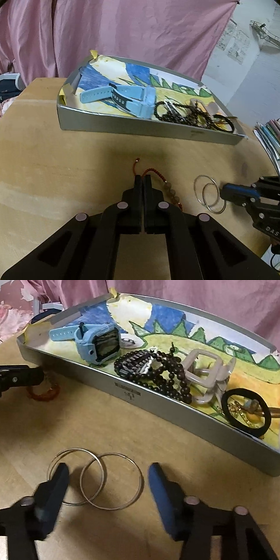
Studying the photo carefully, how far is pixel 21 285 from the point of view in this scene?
100.3 centimetres

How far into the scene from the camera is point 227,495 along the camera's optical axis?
0.121 m

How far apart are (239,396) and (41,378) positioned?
8.33 inches

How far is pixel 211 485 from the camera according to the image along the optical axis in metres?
0.125

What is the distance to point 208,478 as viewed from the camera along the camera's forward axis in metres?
0.128

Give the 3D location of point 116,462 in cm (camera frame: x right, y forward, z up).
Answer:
(-1.8, 13.2, -3.2)

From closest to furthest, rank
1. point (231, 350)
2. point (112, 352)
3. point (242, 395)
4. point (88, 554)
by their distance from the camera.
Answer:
point (88, 554) → point (242, 395) → point (112, 352) → point (231, 350)

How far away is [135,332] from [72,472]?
0.221 meters

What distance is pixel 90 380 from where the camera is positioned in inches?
6.45

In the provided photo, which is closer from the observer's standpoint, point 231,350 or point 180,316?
point 231,350

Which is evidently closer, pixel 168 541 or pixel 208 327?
pixel 168 541

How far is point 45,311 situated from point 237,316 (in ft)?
3.197

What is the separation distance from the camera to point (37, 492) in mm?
72

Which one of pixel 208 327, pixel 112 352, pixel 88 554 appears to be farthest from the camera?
pixel 208 327

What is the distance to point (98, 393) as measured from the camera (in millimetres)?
172

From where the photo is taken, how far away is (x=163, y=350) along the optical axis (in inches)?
8.77

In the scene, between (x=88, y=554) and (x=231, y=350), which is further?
(x=231, y=350)

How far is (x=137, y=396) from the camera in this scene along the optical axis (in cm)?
14.5

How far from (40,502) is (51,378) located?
156mm

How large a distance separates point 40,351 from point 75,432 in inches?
4.02

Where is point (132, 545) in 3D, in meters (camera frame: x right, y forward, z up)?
(-0.002, 0.096, -0.082)

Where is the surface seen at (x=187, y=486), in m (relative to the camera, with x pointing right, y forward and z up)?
(0.037, 0.124, -0.049)

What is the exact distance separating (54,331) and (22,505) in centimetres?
23.4
